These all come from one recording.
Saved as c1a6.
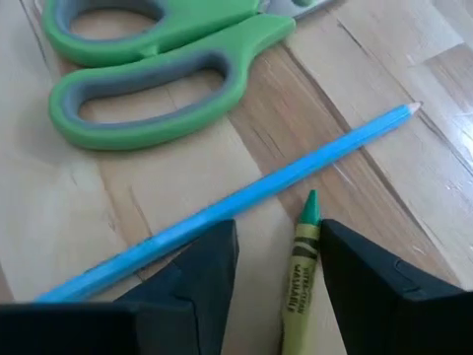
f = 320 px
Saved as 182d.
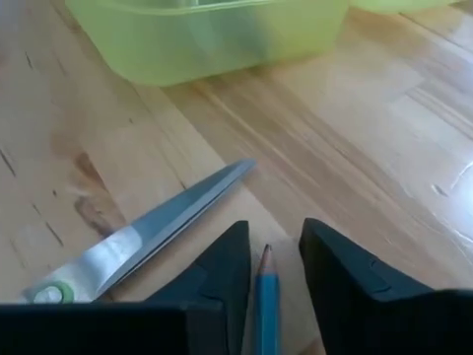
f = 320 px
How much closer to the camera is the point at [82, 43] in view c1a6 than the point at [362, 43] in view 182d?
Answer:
2.3 inches
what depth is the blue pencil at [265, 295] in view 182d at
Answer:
3.5 inches
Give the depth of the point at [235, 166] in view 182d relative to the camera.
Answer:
4.4 inches
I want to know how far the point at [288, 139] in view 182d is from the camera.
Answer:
4.8 inches
